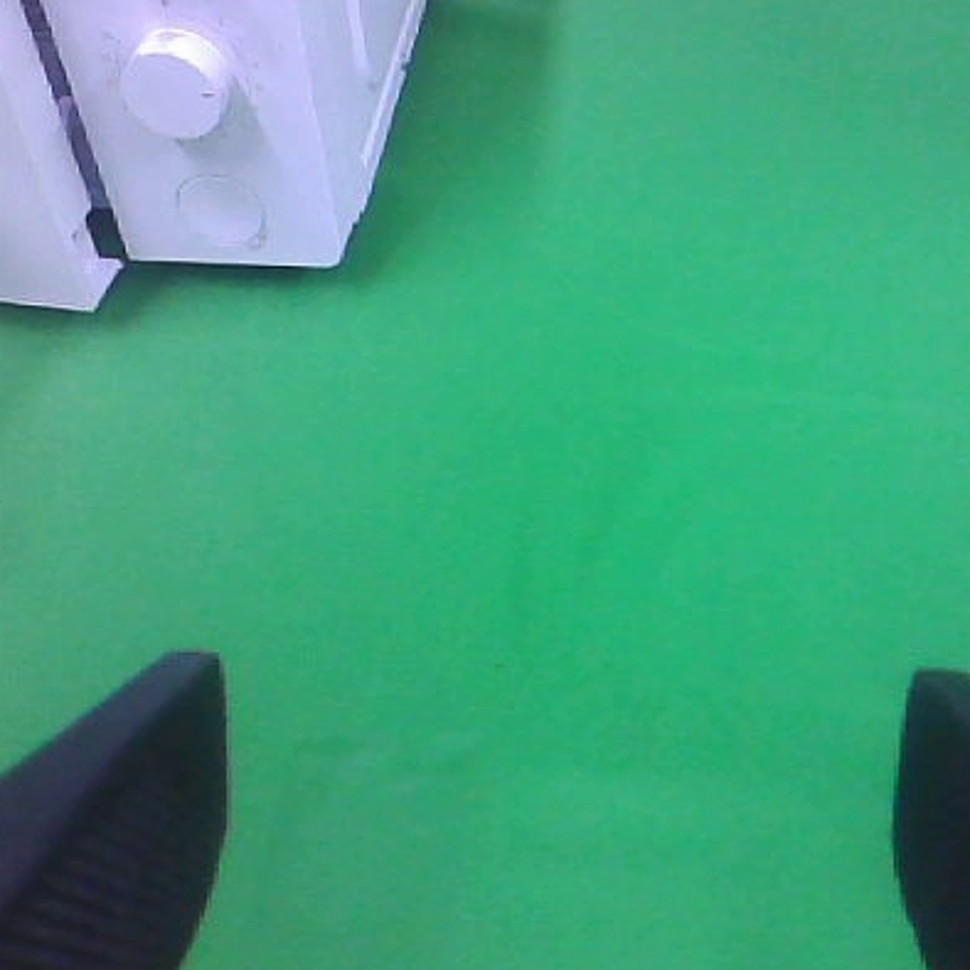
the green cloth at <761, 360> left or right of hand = right
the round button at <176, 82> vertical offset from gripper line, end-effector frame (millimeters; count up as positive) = +30
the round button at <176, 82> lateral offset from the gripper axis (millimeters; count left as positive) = +134
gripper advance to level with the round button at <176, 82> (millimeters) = 355
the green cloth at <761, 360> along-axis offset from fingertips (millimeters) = 379
